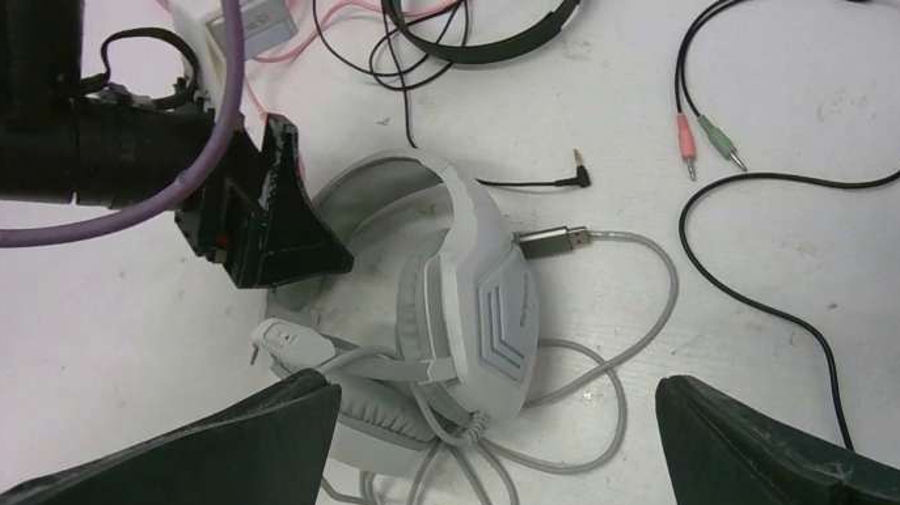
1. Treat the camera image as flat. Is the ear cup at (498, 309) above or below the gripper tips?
In the camera image, the ear cup at (498, 309) is above the gripper tips.
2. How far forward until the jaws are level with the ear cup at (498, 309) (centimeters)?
Roughly 12 centimeters ahead of the tips.
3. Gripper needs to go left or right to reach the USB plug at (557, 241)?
The USB plug at (557, 241)? right.
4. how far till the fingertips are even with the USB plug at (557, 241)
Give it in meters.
That'd be 0.19 meters.
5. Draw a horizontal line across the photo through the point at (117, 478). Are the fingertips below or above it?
The fingertips appear above the point at (117, 478) in the photo.
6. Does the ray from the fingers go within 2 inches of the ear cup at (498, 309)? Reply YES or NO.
NO
